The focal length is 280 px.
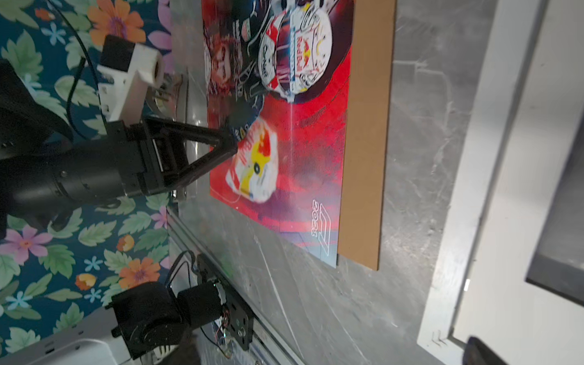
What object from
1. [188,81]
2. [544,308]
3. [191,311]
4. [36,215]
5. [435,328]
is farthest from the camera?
[188,81]

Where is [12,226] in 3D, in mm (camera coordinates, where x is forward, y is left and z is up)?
(594, 513, -78)

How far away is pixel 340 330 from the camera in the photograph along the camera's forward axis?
27.5cm

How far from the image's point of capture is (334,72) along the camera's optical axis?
0.807 ft

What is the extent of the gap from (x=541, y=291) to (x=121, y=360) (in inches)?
18.40

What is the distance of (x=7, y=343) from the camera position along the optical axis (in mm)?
633

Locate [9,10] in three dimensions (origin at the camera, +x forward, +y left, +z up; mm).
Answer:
(526, 445, 255)

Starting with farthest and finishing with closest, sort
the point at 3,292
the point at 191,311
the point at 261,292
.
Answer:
the point at 3,292
the point at 191,311
the point at 261,292

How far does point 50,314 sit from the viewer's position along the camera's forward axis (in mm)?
660

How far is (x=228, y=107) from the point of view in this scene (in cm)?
41.1

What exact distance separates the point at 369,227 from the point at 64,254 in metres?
0.692

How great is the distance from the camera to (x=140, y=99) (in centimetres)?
31.1

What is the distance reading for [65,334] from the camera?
1.254ft

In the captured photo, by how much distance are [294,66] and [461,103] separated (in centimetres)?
17.2

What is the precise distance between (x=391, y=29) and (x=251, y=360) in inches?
17.85

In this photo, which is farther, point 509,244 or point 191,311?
point 191,311

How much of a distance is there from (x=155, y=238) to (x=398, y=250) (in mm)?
689

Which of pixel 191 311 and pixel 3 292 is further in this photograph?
pixel 3 292

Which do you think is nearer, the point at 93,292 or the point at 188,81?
the point at 188,81

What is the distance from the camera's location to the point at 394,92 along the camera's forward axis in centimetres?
20.2

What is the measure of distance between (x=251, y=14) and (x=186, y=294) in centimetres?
39.4

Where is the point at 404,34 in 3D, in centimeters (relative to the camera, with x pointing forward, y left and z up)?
(19.1, -8.1, 9.8)

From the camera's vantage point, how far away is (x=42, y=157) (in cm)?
28.3
